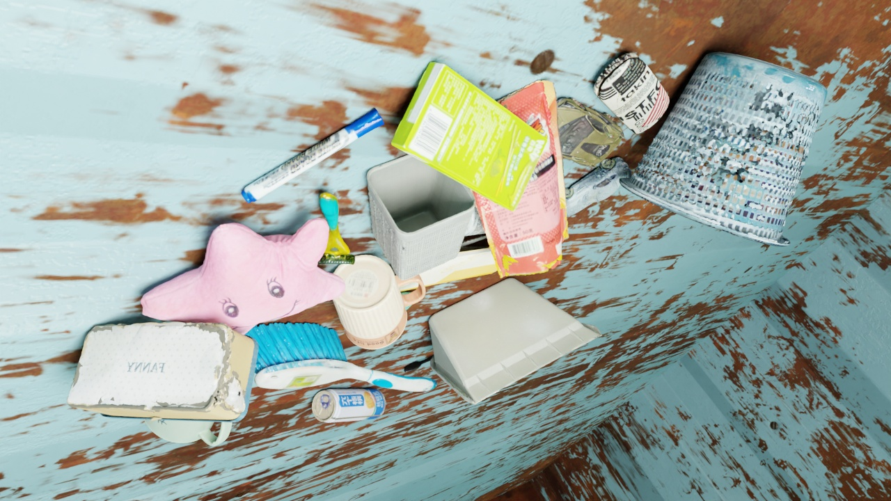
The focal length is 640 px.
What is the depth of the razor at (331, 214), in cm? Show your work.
Edges: (333, 194), (332, 264)
Physical span across the line of sight ≈ 7.4 cm
Apparent span = √((333 − 332)² + (264 − 194)²) = 70 px
Distance = focal length × physical span ÷ apparent span = 640 × 7.4 ÷ 70 = 67.7 cm
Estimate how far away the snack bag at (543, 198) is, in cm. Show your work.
Edges: (510, 93), (527, 274)
Physical span across the line of sight ≈ 20.5 cm
Apparent span = √((527 − 510)² + (274 − 93)²) = 182 px
Distance = focal length × physical span ÷ apparent span = 640 × 20.5 ÷ 182 = 72.1 cm
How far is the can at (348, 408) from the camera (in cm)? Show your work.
Edges: (311, 405), (385, 405)
Physical span across the line of sight ≈ 12.3 cm
Apparent span = 385 − 311 = 74 px
Distance = focal length × physical span ÷ apparent span = 640 × 12.3 ÷ 74 = 106.4 cm
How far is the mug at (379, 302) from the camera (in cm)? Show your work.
Edges: (374, 255), (374, 349)
Physical span across the line of sight ≈ 11.7 cm
Apparent span = 349 − 255 = 94 px
Distance = focal length × physical span ÷ apparent span = 640 × 11.7 ÷ 94 = 79.7 cm
